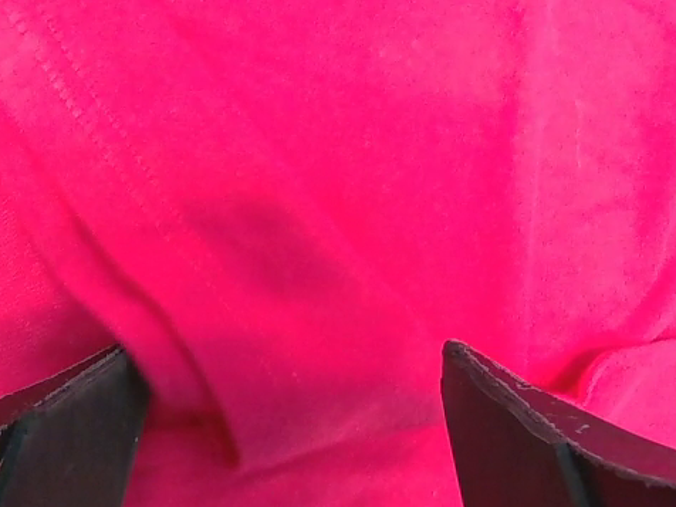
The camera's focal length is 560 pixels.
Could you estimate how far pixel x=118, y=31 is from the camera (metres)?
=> It's about 0.144 metres away.
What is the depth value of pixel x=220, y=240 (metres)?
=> 0.157 metres or so.
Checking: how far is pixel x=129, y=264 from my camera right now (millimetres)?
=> 144 millimetres from the camera.
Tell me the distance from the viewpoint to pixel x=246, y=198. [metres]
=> I'd say 0.160 metres.
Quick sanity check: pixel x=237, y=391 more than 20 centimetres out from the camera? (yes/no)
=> no
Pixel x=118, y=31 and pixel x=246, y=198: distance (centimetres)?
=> About 5.4 centimetres apart.
